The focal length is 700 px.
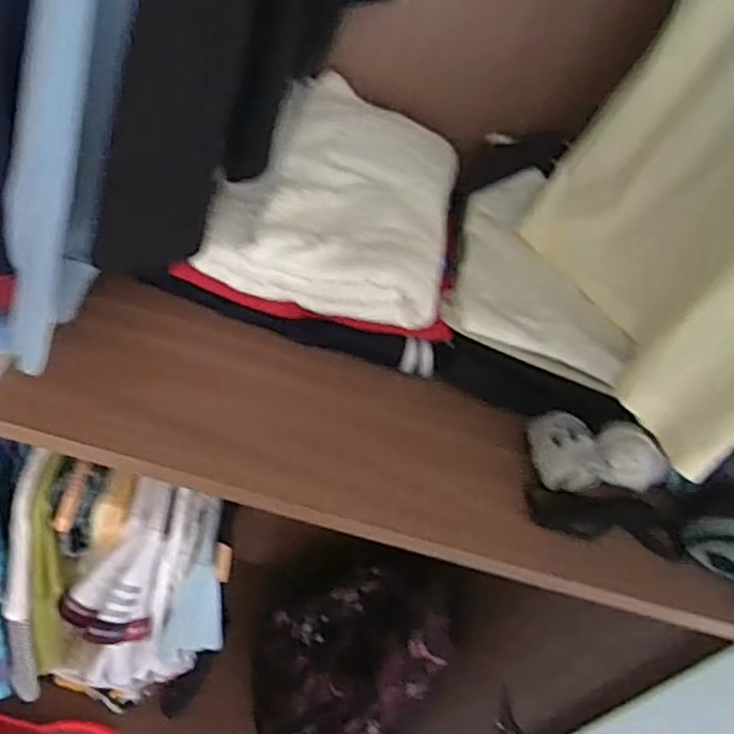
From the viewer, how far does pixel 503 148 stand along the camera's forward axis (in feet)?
2.671

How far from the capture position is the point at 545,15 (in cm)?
75.4

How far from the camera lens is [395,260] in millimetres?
657

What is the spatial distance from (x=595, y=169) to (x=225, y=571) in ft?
1.812

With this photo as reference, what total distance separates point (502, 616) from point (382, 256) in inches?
19.76

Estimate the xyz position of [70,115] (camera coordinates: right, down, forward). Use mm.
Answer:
(-147, -124, 338)

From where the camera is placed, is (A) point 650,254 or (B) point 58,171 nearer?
(B) point 58,171

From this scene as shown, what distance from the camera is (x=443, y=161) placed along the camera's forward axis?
31.29 inches

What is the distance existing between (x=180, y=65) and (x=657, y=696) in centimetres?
76.5

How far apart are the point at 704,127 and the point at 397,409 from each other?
0.340 m

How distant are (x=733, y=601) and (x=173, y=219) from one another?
1.973 ft

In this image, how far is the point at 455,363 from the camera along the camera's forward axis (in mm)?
729

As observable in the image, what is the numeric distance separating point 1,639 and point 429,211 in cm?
72.7

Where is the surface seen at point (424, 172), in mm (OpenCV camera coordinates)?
(57, -202, 754)

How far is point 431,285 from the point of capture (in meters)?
0.664

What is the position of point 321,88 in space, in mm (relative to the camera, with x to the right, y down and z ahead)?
(-53, -307, 791)

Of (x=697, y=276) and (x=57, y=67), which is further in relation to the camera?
(x=697, y=276)

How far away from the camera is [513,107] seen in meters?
0.797

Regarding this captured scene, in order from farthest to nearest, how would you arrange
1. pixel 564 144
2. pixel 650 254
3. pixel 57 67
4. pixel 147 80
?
1. pixel 564 144
2. pixel 650 254
3. pixel 147 80
4. pixel 57 67

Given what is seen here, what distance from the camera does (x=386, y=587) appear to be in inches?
46.72

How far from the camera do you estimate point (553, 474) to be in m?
0.642

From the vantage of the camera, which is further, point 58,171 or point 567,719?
point 567,719

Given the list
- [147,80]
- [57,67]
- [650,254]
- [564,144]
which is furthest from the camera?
[564,144]
